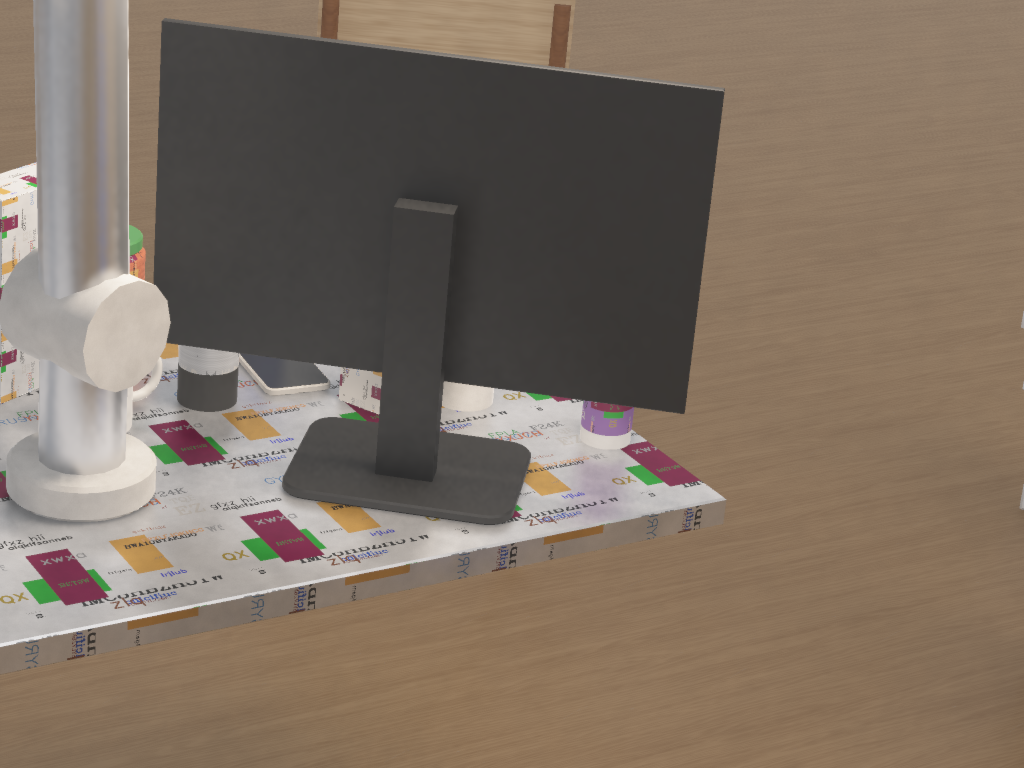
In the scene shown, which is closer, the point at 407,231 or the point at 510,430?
the point at 407,231

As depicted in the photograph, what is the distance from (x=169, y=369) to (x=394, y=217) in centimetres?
41.6

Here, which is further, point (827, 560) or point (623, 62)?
point (623, 62)

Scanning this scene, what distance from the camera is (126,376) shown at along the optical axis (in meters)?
2.32

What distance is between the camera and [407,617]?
13.239 ft

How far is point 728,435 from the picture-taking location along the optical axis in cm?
475.1

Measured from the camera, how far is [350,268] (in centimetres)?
241.4

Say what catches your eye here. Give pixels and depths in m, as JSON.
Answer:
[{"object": "monitor", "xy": [430, 241], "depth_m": 2.363}]

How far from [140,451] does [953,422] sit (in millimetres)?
2744

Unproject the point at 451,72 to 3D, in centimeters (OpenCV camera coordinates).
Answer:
(-5.4, -27.8, 232.5)

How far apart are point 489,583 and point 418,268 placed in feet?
6.01

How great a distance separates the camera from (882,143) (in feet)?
20.96

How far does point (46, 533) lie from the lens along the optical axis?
2322mm

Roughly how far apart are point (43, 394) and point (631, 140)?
1.887 feet

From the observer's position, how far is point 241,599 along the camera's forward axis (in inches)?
88.60

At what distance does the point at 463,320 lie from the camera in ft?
7.93

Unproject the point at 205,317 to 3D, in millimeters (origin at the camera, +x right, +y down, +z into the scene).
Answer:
(-289, -63, 2455)

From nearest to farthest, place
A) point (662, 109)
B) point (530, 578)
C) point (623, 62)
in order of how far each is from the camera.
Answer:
point (662, 109)
point (530, 578)
point (623, 62)
